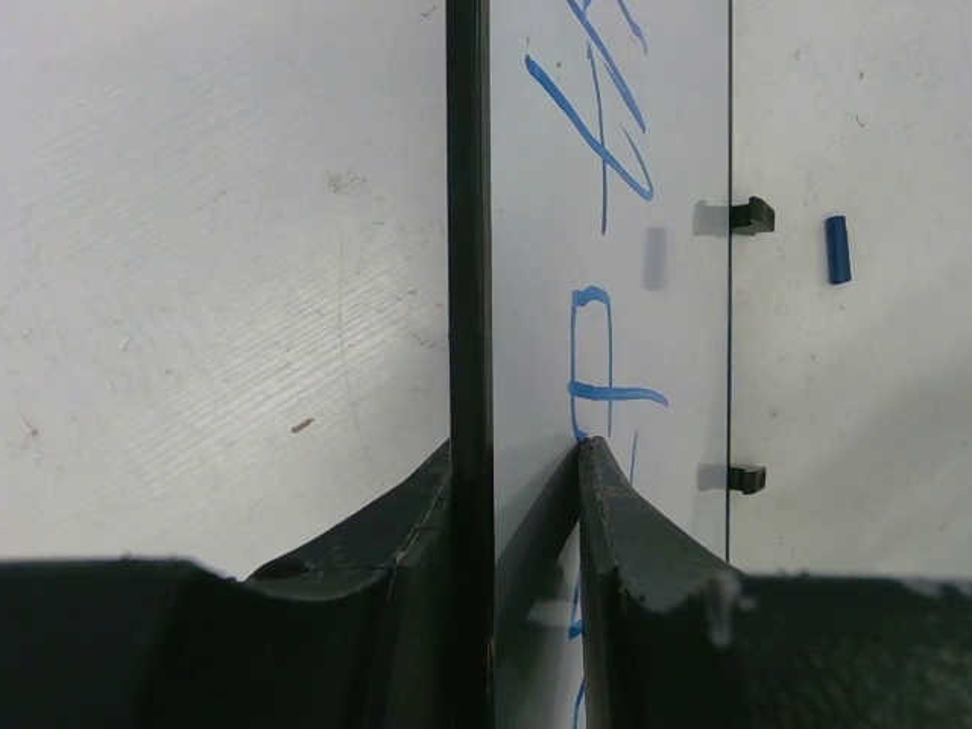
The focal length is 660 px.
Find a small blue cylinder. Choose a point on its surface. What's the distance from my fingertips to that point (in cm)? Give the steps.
Where the fingertips would meet: pixel (528, 447), depth: about 14.9 cm
Small blue cylinder: pixel (837, 236), depth: about 40.2 cm
Forward = object depth - fingertip depth = 40.2 - 14.9 = 25.3 cm
Right of the fingertips: about 18.1 cm
Down from the fingertips: about -10.1 cm
Straight-line distance = sqrt(forward^2 + right^2 + down^2) = sqrt(25.3^2 + 18.1^2 + (-10.1)^2) = 32.7 cm
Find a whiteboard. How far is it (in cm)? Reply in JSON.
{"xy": [609, 69], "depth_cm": 16.3}
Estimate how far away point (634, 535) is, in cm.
8.7
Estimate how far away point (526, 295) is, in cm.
11.8
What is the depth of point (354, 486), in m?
0.350
